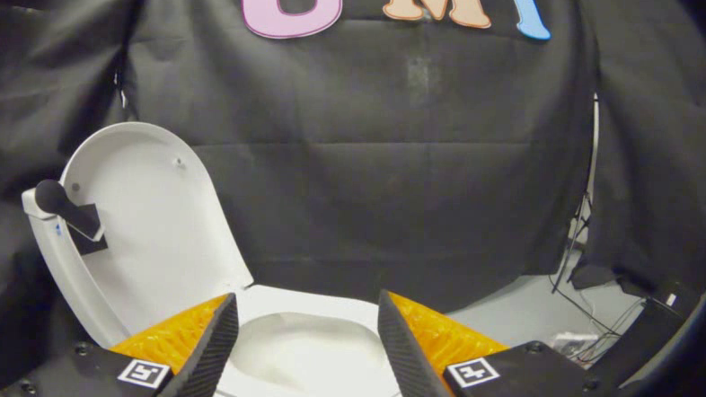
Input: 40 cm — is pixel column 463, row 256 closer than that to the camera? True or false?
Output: false
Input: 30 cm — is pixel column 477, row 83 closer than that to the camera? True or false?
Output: false
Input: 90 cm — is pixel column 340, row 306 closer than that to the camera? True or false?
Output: true
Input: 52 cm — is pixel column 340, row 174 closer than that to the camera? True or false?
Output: false
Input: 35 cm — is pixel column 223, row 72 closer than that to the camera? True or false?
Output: false
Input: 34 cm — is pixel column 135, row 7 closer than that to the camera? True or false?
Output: false
